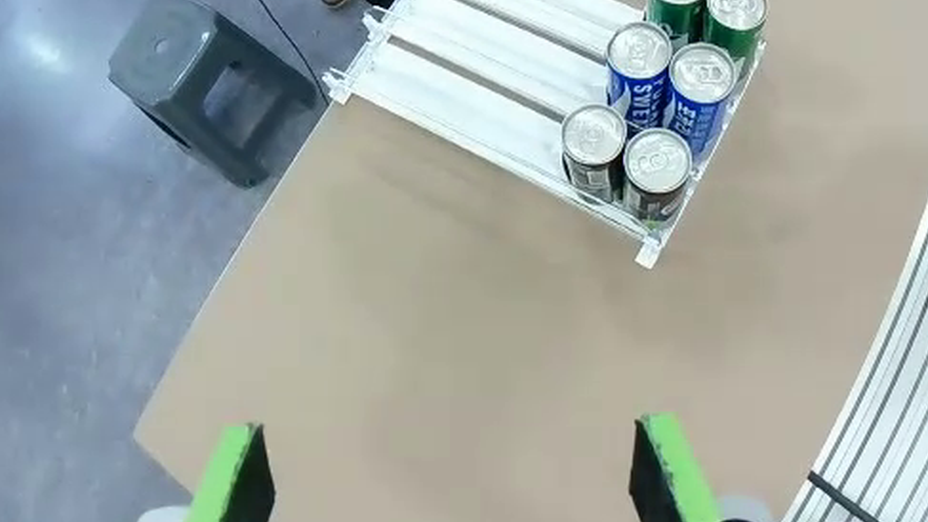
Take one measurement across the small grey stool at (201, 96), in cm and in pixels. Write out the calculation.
True span ≈ 28.4 cm
Edges: (173, 137), (244, 35)
Span in the image = √((244 − 173)² + (137 − 35)²) = 124 px
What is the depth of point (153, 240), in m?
1.787
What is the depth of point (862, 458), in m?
0.623
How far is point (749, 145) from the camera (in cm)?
61.5
